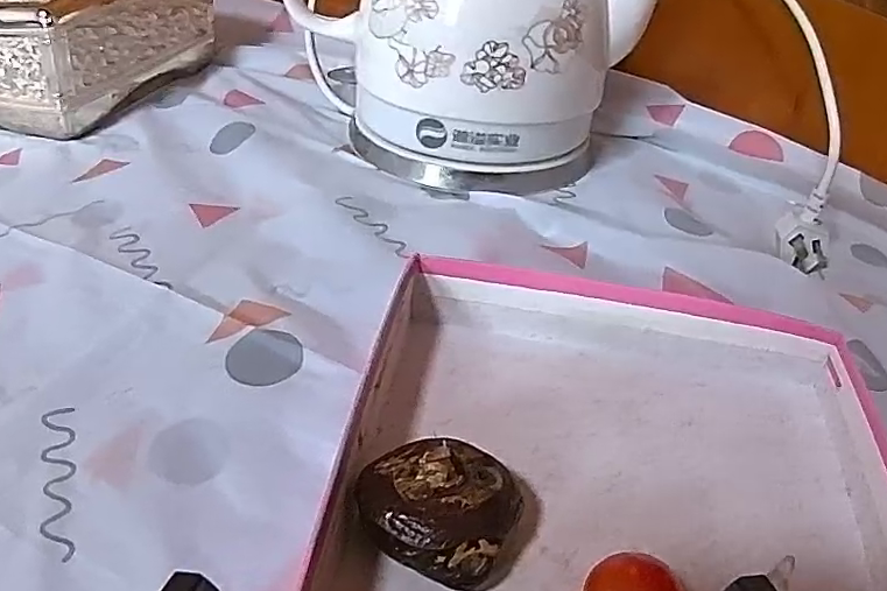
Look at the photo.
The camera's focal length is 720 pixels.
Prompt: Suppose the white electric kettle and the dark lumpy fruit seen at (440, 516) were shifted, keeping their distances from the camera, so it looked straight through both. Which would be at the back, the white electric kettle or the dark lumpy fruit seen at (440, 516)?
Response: the white electric kettle

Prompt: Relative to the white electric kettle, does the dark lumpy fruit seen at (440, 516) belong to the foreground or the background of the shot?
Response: the foreground

